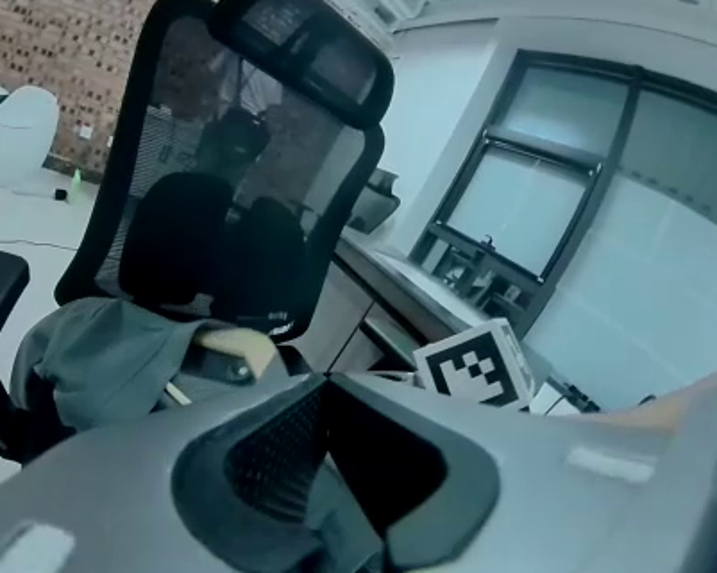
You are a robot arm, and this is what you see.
distance from the spot at pixel (415, 34) to the spot at pixel (560, 255), in feet? Just the number. Answer: 8.0
distance from the spot at pixel (522, 282) to the spot at pixel (299, 144), in feet? Just the number. Answer: 5.2
distance from the spot at pixel (562, 341) to the spot at pixel (455, 153), in feet? Just the number. Answer: 4.7
Would the spot at pixel (299, 144) be farther from the viewpoint than the spot at pixel (560, 255)? Answer: No.
The spot at pixel (227, 185) is how far from the camera, in feet? Just the number. Answer: 1.3
Camera-wise, the spot at pixel (415, 34) or the spot at pixel (522, 282), which is closer? Answer: spot at pixel (522, 282)
Along the viewing direction, how far away is the spot at pixel (562, 341), in feet? Just the number. Answer: 4.7
What's the z-distance of the spot at pixel (455, 153) from the camera, in feet? Just the number. Answer: 5.8
